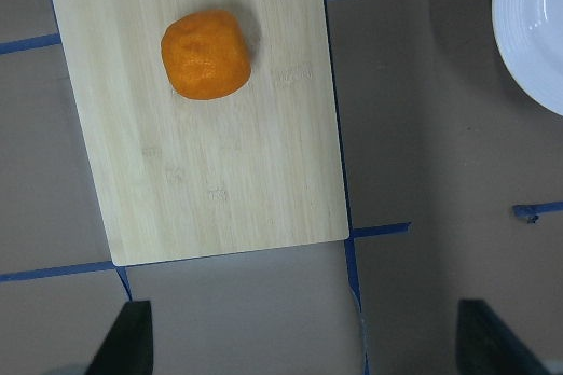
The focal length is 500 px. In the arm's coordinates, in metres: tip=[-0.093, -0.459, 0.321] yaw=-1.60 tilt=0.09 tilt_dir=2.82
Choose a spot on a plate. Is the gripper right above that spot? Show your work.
Plate: at (547, 4)
Spot straight below the gripper: (285, 127)
Gap right in the picture ≈ 0.231 m
Gap up in the picture ≈ 0.107 m
Picture right, in the arm's axes = (cos(yaw), sin(yaw)) = (cos(-1.60), sin(-1.60)) = (-0.029, -1.000)
Picture up, in the arm's axes = (-sin(yaw), cos(yaw)) = (1.000, -0.029)
Move = gap right × picture right + gap up × picture up = 0.231 × (-0.029, -1.000) + 0.107 × (1.000, -0.029) = (0.100, -0.234) m
New position = tip + move = (-0.093, -0.459) + (0.100, -0.234) = (0.007, -0.693) m
Distance to move = √(0.100² + (-0.234)²) = 0.254 m
Lined up (within 0.02 m)? 0.254 ≥ 0.02, so no
